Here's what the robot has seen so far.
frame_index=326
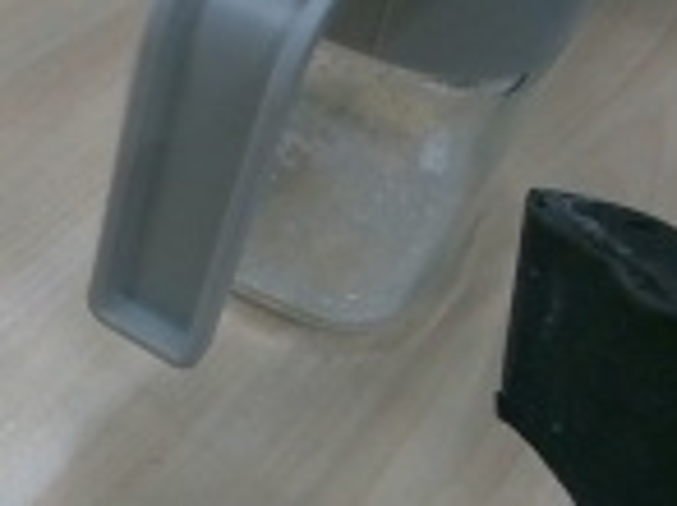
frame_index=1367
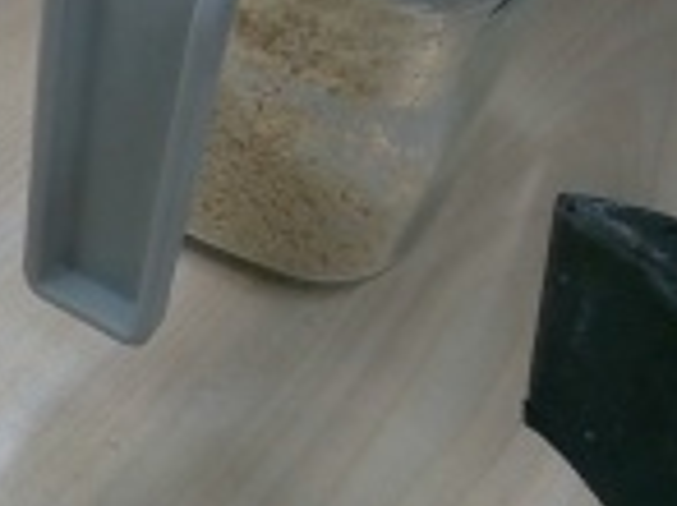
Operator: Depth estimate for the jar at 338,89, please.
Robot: 0.156 m
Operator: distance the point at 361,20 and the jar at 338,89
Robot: 0.014 m
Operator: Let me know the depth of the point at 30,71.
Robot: 0.212 m
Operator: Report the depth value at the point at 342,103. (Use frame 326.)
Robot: 0.175 m
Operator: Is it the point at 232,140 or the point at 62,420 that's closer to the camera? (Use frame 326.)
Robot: The point at 232,140
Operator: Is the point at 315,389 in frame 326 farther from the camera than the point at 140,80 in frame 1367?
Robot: Yes
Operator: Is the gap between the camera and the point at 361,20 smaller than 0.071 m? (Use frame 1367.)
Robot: No
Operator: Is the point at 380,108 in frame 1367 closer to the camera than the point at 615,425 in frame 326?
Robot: No
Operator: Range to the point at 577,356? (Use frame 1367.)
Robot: 0.097 m
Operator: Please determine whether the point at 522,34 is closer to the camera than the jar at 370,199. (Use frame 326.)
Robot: Yes
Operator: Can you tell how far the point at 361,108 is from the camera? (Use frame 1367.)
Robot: 0.158 m
